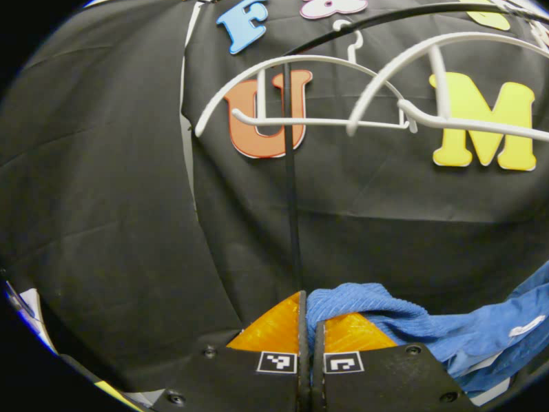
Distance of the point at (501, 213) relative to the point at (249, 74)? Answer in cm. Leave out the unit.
69.9
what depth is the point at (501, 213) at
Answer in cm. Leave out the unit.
36.7
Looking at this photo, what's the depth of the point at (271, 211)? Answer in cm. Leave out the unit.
69.7
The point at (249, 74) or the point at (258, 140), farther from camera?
point at (258, 140)
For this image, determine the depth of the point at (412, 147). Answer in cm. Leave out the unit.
45.3
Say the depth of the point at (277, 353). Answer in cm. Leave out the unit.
6.8
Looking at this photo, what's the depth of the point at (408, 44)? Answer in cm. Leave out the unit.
34.2
